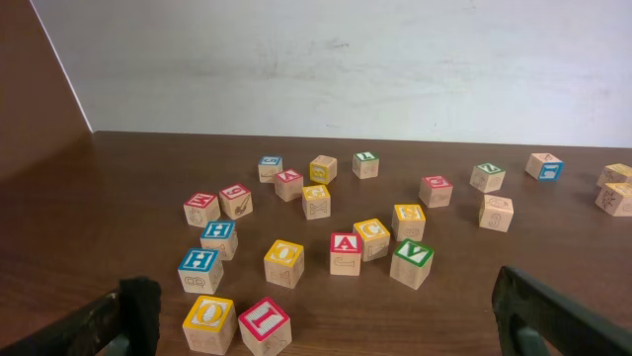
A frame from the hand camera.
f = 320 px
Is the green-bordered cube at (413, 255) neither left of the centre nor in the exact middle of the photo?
Yes
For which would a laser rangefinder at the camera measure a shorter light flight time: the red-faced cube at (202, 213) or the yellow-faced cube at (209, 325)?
The yellow-faced cube
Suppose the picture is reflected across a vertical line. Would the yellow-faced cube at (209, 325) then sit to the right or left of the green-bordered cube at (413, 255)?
Right
